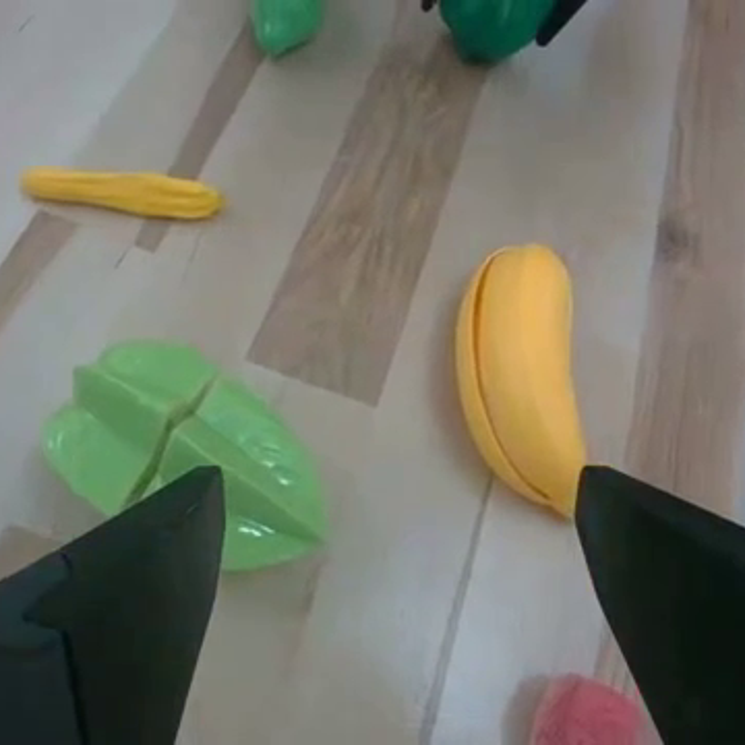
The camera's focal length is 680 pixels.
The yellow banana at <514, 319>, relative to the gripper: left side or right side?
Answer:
Right
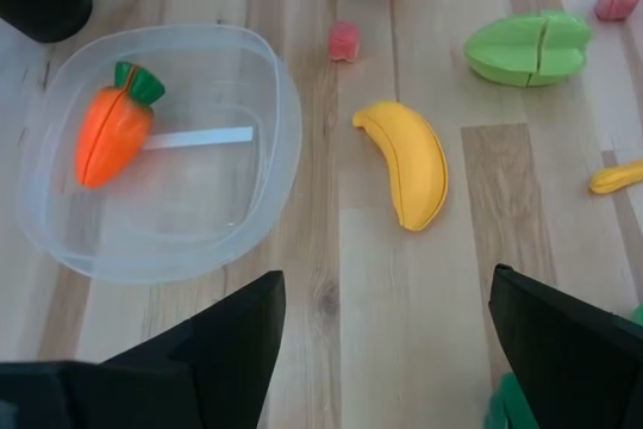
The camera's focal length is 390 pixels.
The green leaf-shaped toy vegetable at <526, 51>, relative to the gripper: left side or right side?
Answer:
Right
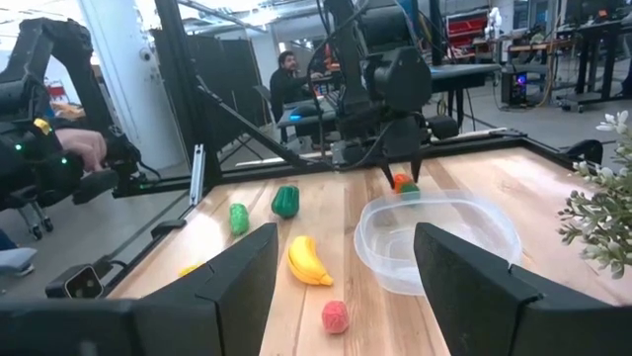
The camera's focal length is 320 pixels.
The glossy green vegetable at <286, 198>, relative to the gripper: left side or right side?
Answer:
Left
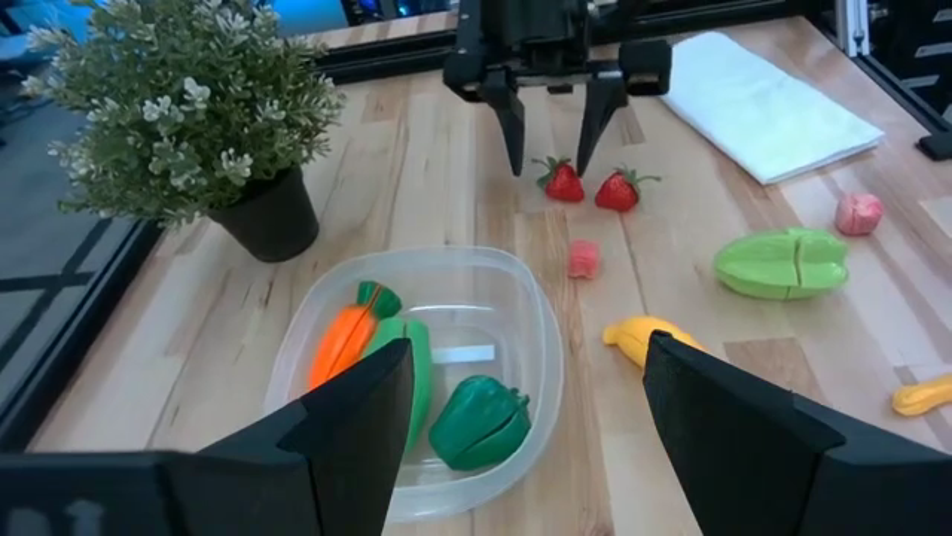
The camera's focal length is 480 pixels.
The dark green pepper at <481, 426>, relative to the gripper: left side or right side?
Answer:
Left
